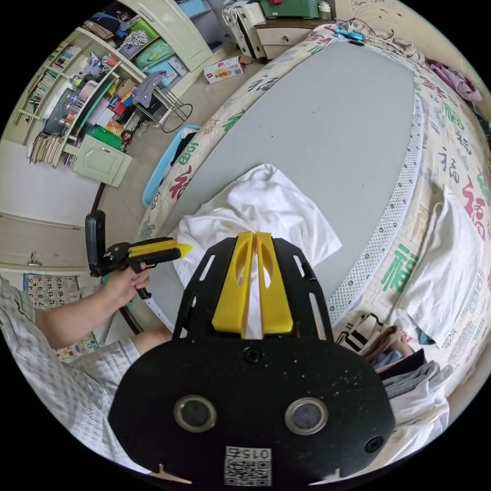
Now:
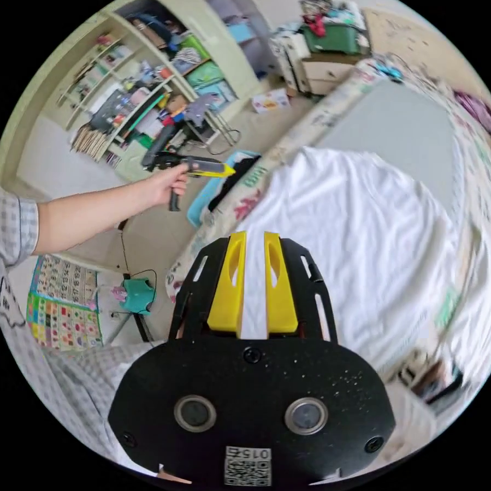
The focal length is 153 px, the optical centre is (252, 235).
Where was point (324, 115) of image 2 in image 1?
[262, 79]
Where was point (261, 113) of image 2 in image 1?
[214, 84]
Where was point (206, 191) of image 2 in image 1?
[157, 172]
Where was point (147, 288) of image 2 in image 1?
hidden
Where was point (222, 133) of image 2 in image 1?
[174, 110]
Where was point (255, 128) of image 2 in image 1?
[208, 99]
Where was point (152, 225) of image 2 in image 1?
[118, 215]
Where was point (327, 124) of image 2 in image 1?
[262, 89]
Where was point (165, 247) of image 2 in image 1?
[133, 234]
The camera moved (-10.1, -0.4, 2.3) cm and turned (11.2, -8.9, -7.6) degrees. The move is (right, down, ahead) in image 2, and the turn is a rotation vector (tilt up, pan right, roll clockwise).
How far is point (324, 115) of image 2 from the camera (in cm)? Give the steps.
In image 1: (262, 79)
Lens distortion: too large to triangulate
Depth by eye ≈ 43.0 cm
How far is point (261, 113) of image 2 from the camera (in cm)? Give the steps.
In image 1: (214, 84)
Lens distortion: too large to triangulate
Depth by eye ≈ 130.8 cm
